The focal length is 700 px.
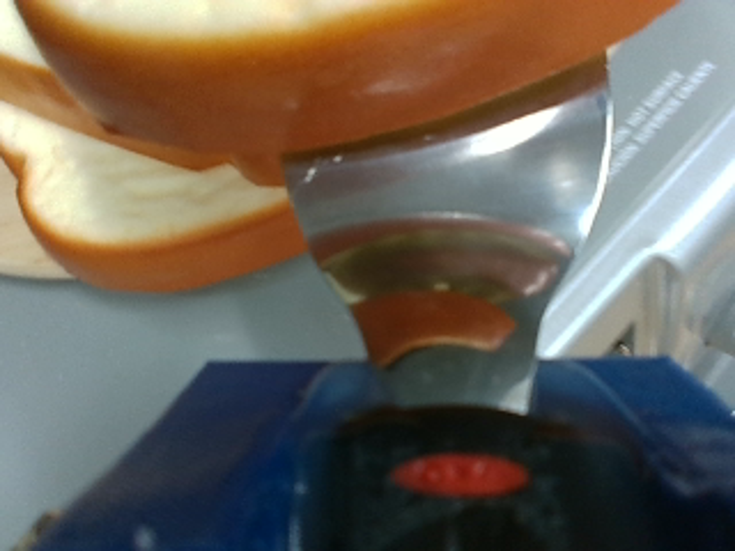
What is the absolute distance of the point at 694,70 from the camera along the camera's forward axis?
7.43 inches

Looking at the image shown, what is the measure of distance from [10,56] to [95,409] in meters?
0.079

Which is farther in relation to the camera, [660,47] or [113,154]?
[660,47]

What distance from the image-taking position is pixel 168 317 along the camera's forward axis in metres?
0.162

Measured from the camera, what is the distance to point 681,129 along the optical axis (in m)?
0.182

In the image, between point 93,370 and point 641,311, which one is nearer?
point 93,370

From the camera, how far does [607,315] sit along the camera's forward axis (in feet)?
0.567

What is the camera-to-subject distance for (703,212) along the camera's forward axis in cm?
17.3

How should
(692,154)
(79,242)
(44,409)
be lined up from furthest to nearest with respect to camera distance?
(692,154) > (44,409) > (79,242)

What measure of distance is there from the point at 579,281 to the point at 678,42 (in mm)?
77

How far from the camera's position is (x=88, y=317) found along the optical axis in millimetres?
165

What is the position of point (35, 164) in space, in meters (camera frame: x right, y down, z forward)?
(-0.068, -0.014, 0.138)

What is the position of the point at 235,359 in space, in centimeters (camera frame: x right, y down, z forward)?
(-3.2, 2.9, 15.6)

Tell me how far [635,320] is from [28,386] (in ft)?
0.511

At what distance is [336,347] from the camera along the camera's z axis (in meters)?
0.155

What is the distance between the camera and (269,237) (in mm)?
141

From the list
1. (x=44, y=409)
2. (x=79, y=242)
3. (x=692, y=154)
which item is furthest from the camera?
(x=692, y=154)

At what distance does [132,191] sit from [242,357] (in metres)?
0.045

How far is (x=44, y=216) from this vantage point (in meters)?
0.136

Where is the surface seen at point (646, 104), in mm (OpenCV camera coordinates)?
(73, -35, 186)

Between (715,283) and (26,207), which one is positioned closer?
(26,207)

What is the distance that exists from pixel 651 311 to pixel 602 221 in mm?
34

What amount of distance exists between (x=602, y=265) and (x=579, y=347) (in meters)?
0.021
